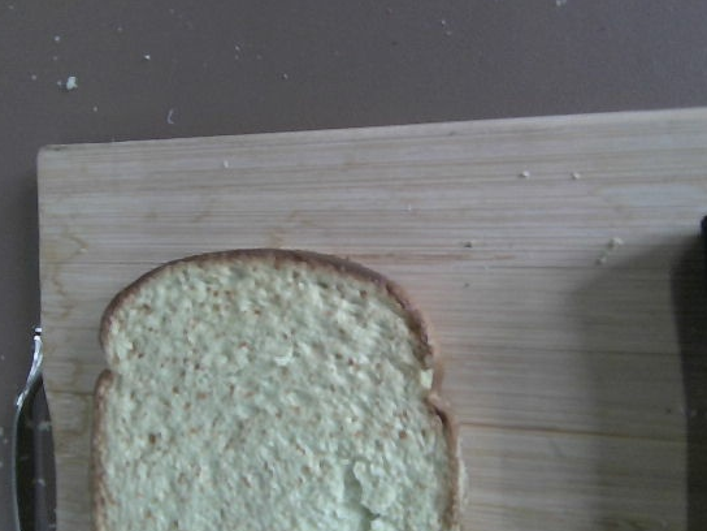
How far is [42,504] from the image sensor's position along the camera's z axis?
22.6cm

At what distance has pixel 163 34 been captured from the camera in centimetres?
21.4

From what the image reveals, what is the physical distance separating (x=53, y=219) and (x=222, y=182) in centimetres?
6.5

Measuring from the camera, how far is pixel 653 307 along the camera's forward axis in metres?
0.16

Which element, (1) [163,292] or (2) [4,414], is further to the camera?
(2) [4,414]

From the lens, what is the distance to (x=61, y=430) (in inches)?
8.15

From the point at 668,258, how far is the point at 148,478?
0.16 meters

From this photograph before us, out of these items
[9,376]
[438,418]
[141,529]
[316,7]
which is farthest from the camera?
[9,376]

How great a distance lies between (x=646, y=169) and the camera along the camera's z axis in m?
0.16

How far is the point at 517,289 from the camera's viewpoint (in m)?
0.17

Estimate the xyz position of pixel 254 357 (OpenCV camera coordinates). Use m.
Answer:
(-0.028, 0.026, 0.169)

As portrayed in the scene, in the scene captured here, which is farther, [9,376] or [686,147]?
[9,376]

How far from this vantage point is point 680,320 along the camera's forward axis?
0.522ft

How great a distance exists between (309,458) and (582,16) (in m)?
0.15

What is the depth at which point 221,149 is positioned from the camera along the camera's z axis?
0.19m

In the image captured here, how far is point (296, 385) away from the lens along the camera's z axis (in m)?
0.17

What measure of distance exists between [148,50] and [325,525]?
0.559ft

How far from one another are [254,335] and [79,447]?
8.5cm

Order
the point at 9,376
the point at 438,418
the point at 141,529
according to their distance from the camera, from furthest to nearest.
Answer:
the point at 9,376 → the point at 141,529 → the point at 438,418

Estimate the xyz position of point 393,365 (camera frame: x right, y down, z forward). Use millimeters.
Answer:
(11, 26, 160)

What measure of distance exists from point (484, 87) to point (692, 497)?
129 mm

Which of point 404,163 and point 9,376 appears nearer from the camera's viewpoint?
point 404,163

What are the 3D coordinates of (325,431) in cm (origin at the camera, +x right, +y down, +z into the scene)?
(-0.8, 4.5, 16.4)
